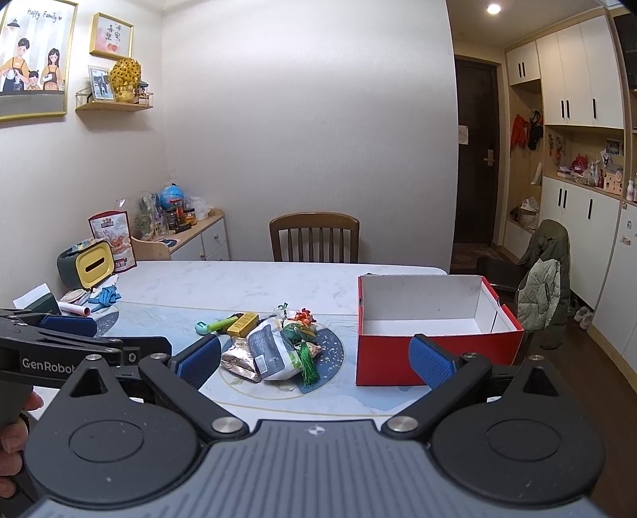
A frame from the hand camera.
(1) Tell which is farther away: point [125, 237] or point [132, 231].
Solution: point [132, 231]
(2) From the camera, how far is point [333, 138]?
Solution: 1.40 meters
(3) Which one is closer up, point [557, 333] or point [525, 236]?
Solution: point [557, 333]
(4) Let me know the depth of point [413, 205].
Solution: 1.49 meters
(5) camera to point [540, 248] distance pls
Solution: 1.31 meters
